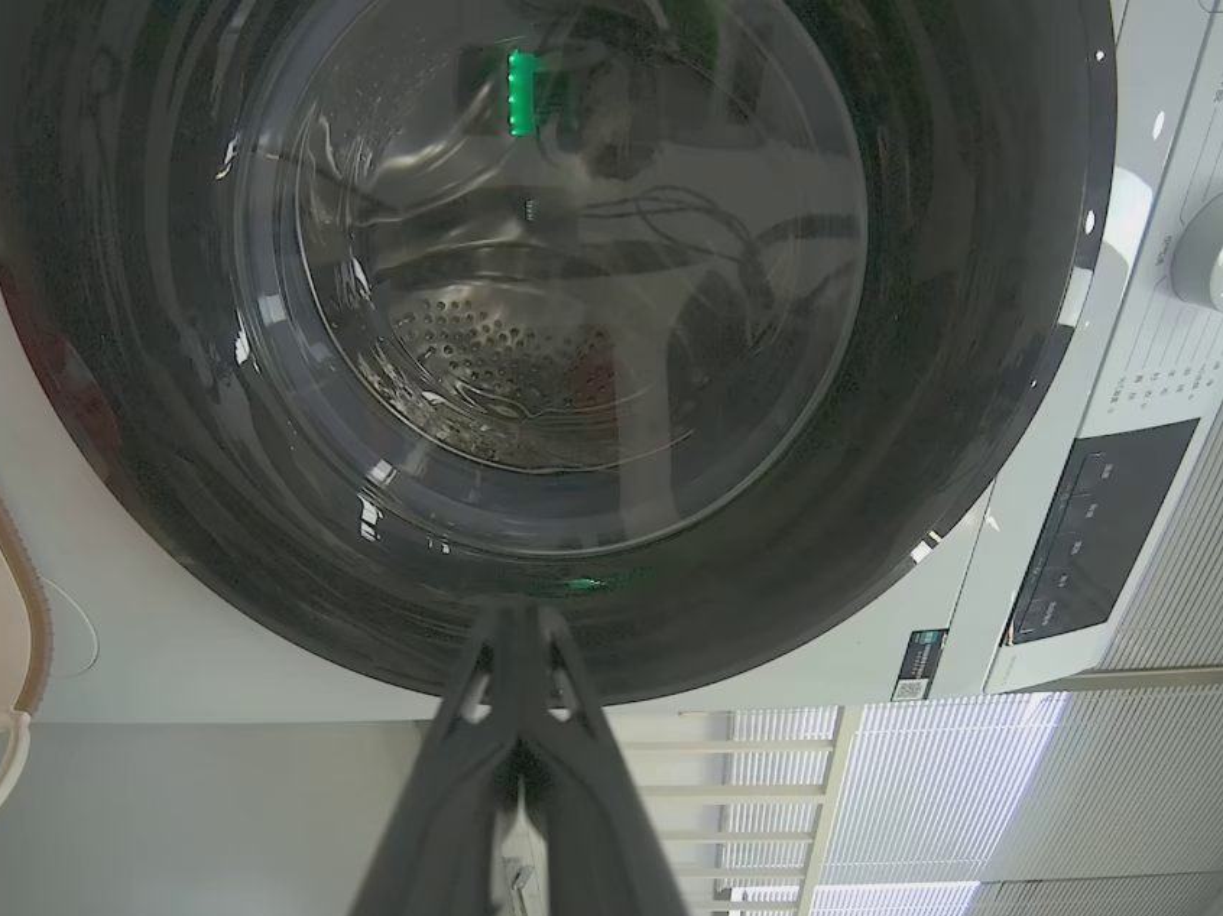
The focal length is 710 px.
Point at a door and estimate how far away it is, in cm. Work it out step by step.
Pixel: (91, 363)
Edges: (25, 352), (1063, 352)
Span in the image = 1063 - 25 = 1038 px
Real span: about 48.3 cm
Distance = focal length * real span / span in the image = 710 * 48.3 / 1038 = 33.0 cm
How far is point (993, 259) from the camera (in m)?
0.292
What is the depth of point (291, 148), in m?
0.336
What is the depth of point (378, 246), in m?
0.374
